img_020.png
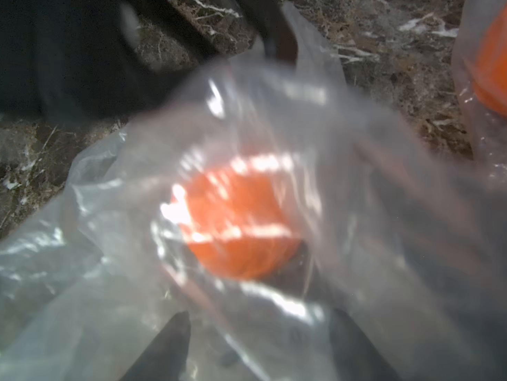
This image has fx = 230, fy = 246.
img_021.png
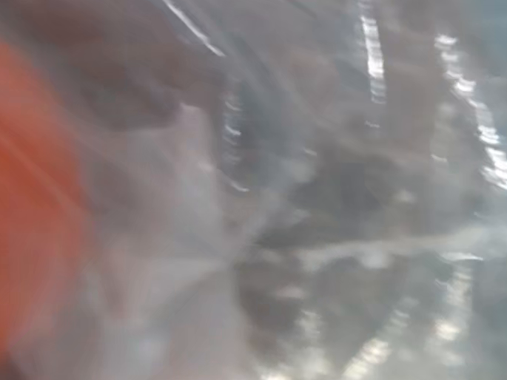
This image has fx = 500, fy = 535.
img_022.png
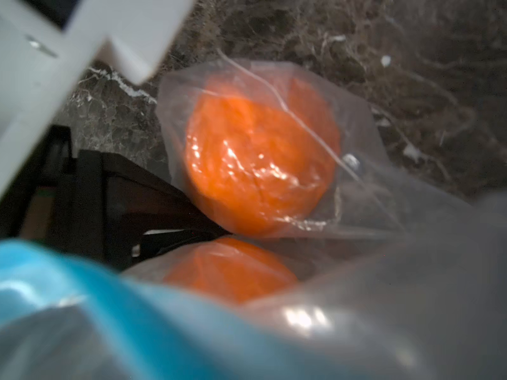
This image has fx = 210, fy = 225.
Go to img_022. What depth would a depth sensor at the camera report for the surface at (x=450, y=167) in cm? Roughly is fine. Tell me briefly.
About 12 centimeters.
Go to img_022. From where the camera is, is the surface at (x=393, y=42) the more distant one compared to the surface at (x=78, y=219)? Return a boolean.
true
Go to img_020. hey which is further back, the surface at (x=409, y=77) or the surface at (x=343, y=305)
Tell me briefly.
The surface at (x=409, y=77), I'd say.
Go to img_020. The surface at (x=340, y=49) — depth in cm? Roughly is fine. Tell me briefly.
Close to 20 centimeters.
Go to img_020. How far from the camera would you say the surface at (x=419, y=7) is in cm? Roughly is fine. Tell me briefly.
About 19 centimeters from the camera.
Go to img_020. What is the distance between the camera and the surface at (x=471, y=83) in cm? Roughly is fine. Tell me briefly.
About 16 centimeters from the camera.
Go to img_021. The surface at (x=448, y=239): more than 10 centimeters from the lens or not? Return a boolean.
true
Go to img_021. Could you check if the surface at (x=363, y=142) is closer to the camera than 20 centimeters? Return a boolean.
true
